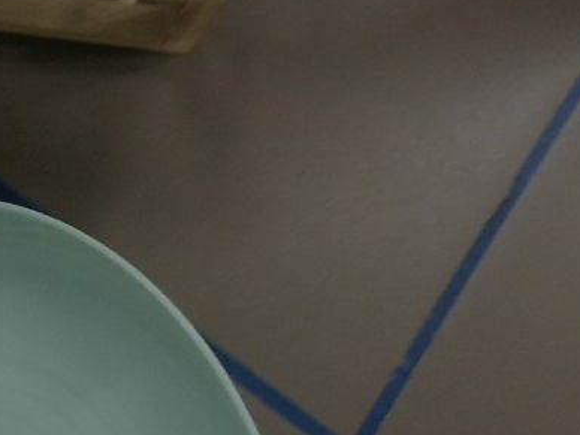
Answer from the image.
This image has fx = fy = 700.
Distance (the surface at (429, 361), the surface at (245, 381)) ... 11 centimetres
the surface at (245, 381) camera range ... 35 centimetres
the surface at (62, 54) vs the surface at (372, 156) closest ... The surface at (62, 54)
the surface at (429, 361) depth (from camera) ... 39 centimetres
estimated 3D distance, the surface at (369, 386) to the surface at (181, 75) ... 19 centimetres
